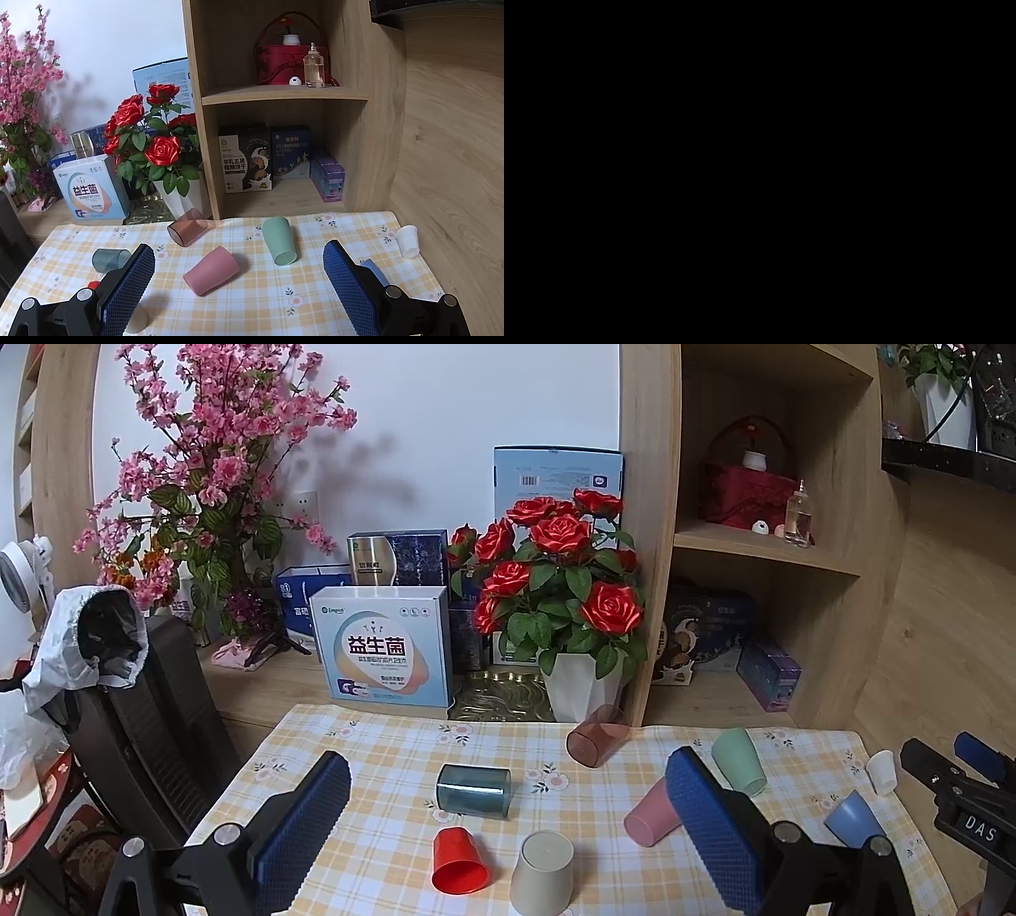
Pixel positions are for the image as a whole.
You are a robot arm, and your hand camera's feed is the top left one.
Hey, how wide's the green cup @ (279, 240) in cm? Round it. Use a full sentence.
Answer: The green cup @ (279, 240) is approximately 6cm in width.
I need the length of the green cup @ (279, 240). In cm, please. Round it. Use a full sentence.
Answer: The true length of the green cup @ (279, 240), not its pixel size, is 12cm.
